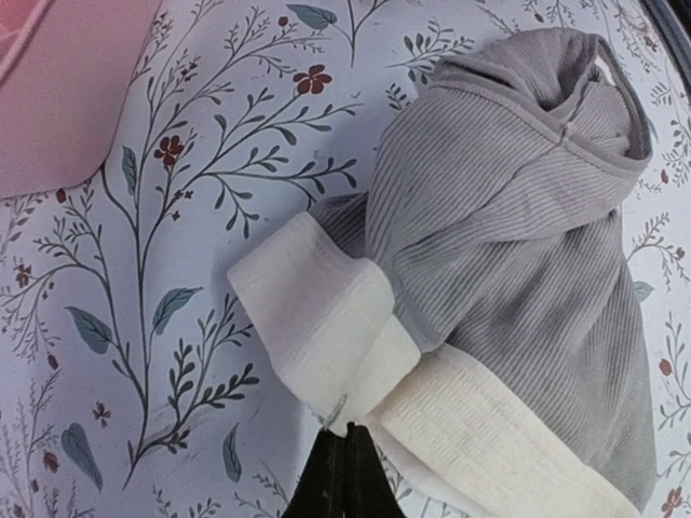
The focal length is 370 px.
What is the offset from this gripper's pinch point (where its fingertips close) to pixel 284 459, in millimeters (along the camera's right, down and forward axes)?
(-22, 26, 31)

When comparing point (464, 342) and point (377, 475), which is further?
point (464, 342)

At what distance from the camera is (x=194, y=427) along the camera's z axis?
0.127 meters

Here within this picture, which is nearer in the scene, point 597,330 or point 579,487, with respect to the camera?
point 579,487

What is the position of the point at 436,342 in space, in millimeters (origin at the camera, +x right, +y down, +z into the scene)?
(31, 29, 115)

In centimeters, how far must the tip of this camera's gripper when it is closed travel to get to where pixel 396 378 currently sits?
2.4

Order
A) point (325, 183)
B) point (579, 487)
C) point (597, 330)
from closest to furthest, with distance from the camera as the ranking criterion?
point (579, 487) → point (597, 330) → point (325, 183)

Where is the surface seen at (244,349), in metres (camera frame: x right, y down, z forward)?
(-0.037, 0.036, 0.134)

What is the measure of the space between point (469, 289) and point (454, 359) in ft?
0.078

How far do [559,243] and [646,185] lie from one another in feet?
0.287

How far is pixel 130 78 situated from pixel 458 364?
8.14 inches

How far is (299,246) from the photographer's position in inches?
5.11

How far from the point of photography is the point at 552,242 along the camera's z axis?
123 mm

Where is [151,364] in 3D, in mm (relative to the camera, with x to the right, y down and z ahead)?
(-79, 45, 133)

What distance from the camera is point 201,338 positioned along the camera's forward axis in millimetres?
135

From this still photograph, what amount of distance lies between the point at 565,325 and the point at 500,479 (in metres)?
0.057

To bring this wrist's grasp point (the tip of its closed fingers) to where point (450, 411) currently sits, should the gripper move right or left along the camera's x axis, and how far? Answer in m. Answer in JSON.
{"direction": "right", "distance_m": 0.034}

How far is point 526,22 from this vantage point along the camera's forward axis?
17.2 centimetres

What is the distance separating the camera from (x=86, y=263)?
144mm

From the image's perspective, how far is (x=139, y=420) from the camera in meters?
0.128

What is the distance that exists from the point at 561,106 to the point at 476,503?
0.150 meters

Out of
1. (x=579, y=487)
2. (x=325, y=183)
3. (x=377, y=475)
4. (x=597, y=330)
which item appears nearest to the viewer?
(x=377, y=475)

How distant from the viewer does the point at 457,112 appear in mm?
121

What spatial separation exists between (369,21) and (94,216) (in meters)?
0.173

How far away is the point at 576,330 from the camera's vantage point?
4.33 inches

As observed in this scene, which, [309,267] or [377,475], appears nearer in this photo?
[377,475]

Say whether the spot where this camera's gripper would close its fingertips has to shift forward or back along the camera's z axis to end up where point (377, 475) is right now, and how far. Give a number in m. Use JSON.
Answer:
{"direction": "back", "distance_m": 0.027}
